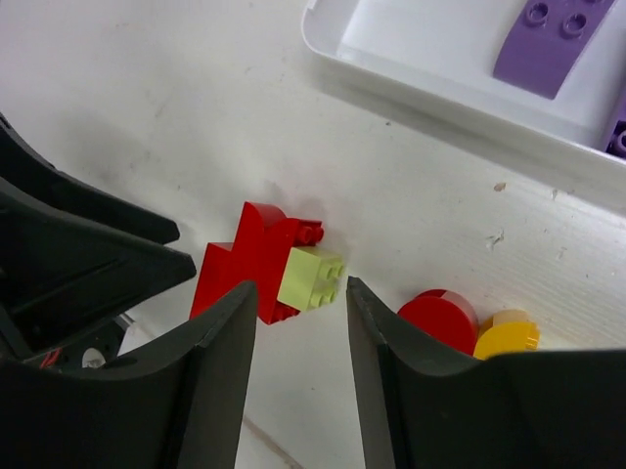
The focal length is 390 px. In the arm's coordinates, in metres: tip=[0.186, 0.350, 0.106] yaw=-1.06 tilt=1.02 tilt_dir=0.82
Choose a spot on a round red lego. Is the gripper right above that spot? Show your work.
Round red lego: pixel (439, 320)
Where the gripper would land: (370, 279)
Error right in the image: about 0.043 m
Error up in the image: about -0.018 m
Image right, in the arm's axes = (cos(yaw), sin(yaw)) = (cos(-1.06), sin(-1.06)) = (0.489, -0.872)
Image up, in the arm's axes = (-sin(yaw), cos(yaw)) = (0.872, 0.489)
Move = error right * image right + error up * image up = 0.043 * (0.489, -0.872) + (-0.018) * (0.872, 0.489) = (0.005, -0.046) m
Target = tip + move = (0.186, 0.350) + (0.005, -0.046) = (0.191, 0.304) m
Length of the move = sqrt(0.005^2 + (-0.046)^2) = 0.046 m
Lined up (within 0.02 m)? 0.046 >= 0.02, so no
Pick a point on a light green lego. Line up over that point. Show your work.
Light green lego: pixel (311, 276)
Where the gripper would land: (370, 279)
Error right in the image: about -0.023 m
Error up in the image: about 0.002 m
Image right, in the arm's axes = (cos(yaw), sin(yaw)) = (cos(-1.06), sin(-1.06)) = (0.489, -0.872)
Image up, in the arm's axes = (-sin(yaw), cos(yaw)) = (0.872, 0.489)
Move = error right * image right + error up * image up = -0.023 * (0.489, -0.872) + 0.002 * (0.872, 0.489) = (-0.010, 0.021) m
Target = tip + move = (0.186, 0.350) + (-0.010, 0.021) = (0.176, 0.371) m
Length of the move = sqrt((-0.010)^2 + 0.021^2) = 0.023 m
Already lined up (within 0.02 m)? 0.023 >= 0.02, so no
